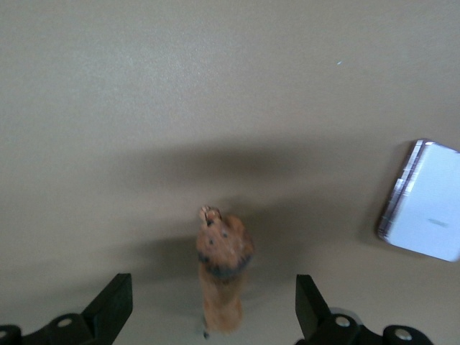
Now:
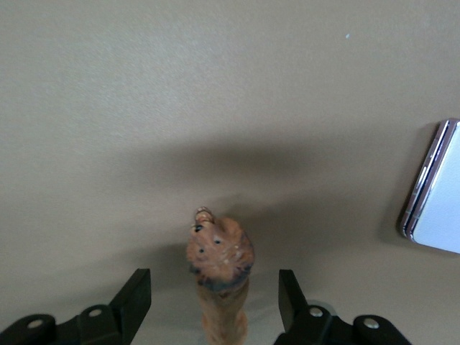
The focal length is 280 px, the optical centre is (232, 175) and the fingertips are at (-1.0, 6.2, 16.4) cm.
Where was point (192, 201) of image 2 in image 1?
[196, 200]
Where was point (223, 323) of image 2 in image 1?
[223, 306]
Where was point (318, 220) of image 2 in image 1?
[307, 219]
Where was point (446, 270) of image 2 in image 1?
[416, 269]
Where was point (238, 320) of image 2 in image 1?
[236, 305]
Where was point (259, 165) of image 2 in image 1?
[258, 170]
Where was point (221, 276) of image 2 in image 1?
[228, 264]
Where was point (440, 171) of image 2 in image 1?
[414, 183]
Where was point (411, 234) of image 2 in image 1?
[387, 237]
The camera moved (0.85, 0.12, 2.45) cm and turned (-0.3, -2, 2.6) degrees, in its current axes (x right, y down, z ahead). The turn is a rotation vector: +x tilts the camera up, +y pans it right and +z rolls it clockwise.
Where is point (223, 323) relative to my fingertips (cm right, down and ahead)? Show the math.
In image 1: (223, 306)
Lens distortion: small
Without the rotation = (223, 306) rotated by (0.3, 2, -2.6) degrees = (239, 304)
Parallax in y = 304 - 323 = -19 px
Pixels from centre = 304 - 175 = 129 px
Depth = (focal length * move down - pixels from centre * move ahead) / parallax = (280 * 0.12 - 129 * 2.45) / (-19) = (33.6 - 316.05) / (-19) = -282.45 / (-19) = 14.9 cm
Right of the camera = (x - centre x) * depth / focal length = (223 - 232) * 14.9 / 280 = -0.5 cm
Down from the camera = (y - centre y) * depth / focal length = (323 - 175) * 14.9 / 280 = 7.9 cm
From the fingertips = (right, down, depth) - fingertips = (-0.5, 7.9, 14.9) - (-1.0, 6.2, 16.4) = (0.5, 1.7, -1.5) cm
If I closed now, would that point be between the fingertips? maybe
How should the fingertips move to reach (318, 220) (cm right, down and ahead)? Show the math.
In image 1: (307, 219)
Lens distortion: small
Without the rotation = (307, 219) rotated by (0.3, 2, -2.6) degrees = (319, 214)
Parallax in y = 214 - 220 = -6 px, too small to triangulate
Depth by eye: about 19.8 cm
Right of the camera = (x - centre x) * depth / focal length = (318 - 232) * 19.8 / 280 = 6.1 cm
Down from the camera = (y - centre y) * depth / focal length = (220 - 175) * 19.8 / 280 = 3.2 cm
From the fingertips = (right, down, depth) - fingertips = (6.1, 3.2, 19.8) - (-1.0, 6.2, 16.4) = (7.1, -3.0, 3.4) cm
If I closed now, would that point be between the fingertips? no
